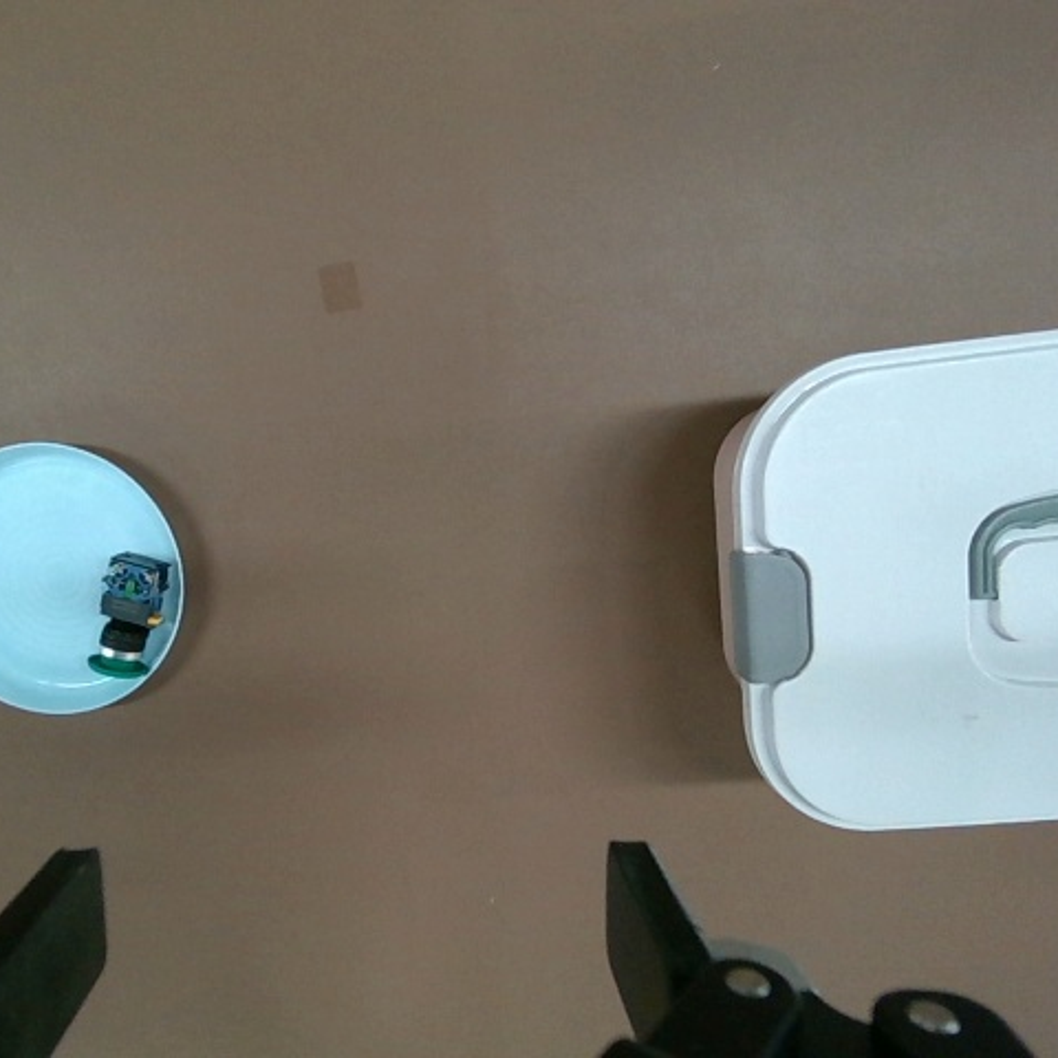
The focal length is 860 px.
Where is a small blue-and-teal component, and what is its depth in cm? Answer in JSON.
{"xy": [128, 611], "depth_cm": 55.6}
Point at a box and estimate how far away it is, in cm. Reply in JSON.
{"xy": [937, 574], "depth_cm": 40.3}
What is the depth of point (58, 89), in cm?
54.2
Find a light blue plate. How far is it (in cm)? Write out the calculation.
Location: (12, 596)
Edge pixels: (48, 444), (48, 713)
Size in the image = 713 − 444 = 269 px
Real size ≈ 18.5 cm
Depth = focal length × real size ÷ size in the image = 860 × 18.5 ÷ 269 = 59.1 cm
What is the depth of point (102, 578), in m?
0.59
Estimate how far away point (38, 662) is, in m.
0.60
